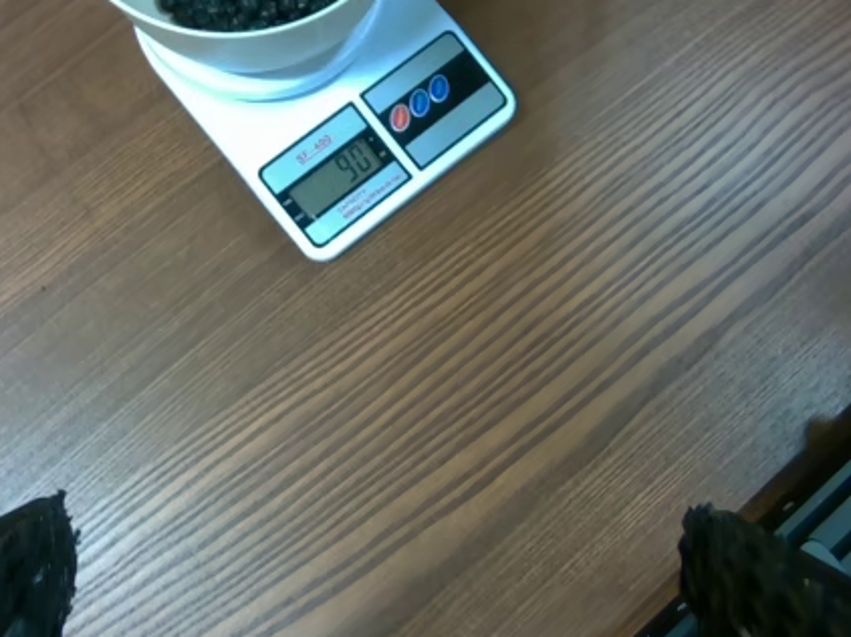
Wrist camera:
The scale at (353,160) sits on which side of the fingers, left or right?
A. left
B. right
A.
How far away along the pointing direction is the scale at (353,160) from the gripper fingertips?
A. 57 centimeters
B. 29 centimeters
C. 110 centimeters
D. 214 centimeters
B.
